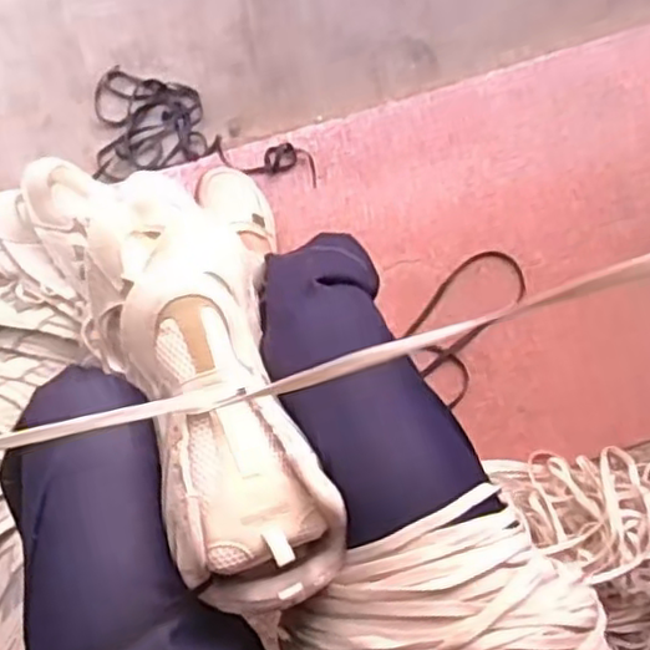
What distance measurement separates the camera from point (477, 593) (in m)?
0.453

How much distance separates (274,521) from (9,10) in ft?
2.851

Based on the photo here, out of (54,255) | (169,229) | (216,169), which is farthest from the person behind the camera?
(216,169)

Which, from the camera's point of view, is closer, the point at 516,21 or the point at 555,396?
the point at 555,396

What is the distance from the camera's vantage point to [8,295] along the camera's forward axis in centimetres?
79.0

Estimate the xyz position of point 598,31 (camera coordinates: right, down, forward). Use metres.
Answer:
(0.350, -0.376, 1.066)

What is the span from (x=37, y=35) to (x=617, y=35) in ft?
2.458

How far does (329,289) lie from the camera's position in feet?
1.737

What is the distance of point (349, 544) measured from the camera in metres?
0.485

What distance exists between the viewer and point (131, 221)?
24.12 inches

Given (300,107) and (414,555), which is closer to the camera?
(414,555)

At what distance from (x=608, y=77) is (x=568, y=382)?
399 millimetres

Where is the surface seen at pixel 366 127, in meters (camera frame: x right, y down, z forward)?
(0.050, -0.246, 1.003)

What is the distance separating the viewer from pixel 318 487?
1.499 ft

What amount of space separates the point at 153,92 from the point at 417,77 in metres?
0.344

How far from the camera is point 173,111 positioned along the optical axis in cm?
98.6

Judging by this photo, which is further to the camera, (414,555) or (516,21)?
(516,21)

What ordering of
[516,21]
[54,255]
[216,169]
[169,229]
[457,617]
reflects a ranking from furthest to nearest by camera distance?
1. [516,21]
2. [216,169]
3. [54,255]
4. [169,229]
5. [457,617]

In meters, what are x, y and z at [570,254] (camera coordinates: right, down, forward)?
(0.300, -0.085, 0.993)

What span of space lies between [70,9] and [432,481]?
83.6 centimetres

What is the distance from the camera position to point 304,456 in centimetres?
46.3

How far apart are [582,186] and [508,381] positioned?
27.0 cm

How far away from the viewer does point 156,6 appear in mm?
1026
